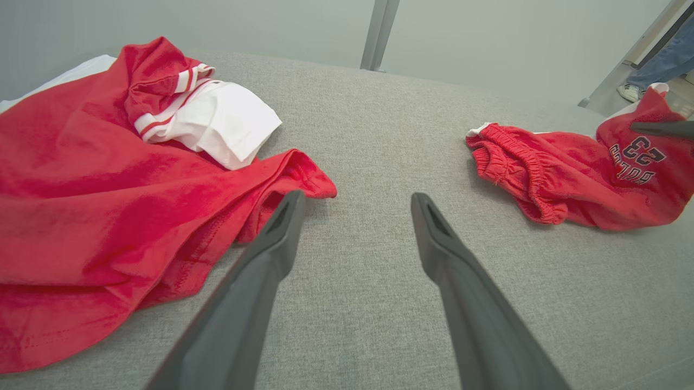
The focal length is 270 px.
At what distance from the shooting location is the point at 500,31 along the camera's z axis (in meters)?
0.71

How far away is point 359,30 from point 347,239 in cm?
61.3

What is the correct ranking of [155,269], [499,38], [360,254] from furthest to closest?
[499,38] > [360,254] > [155,269]

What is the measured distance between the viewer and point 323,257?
0.20 m

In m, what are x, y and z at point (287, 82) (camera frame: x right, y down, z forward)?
(-0.074, -0.137, 0.343)

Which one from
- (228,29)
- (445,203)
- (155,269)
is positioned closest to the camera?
(155,269)

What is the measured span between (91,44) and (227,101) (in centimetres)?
61.7

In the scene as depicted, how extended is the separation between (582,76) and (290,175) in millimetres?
1139

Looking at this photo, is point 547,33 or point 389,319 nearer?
point 389,319

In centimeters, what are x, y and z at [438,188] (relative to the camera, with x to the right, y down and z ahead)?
(9.2, 0.1, 26.2)

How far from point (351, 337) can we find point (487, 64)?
2.880 feet

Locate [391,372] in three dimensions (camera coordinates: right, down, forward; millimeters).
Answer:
(30, 119, 167)

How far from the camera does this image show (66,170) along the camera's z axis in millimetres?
171

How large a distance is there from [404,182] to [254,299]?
210mm

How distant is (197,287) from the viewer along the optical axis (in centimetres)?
16.3

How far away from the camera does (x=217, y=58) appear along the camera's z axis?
36.5cm

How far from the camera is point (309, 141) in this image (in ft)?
0.88

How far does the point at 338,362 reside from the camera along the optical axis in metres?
0.16

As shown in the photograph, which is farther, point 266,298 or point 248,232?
point 248,232

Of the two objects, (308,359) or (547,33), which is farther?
(547,33)

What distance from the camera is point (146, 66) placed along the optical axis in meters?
0.23

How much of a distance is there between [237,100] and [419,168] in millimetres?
184

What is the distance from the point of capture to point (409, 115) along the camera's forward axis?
341 millimetres
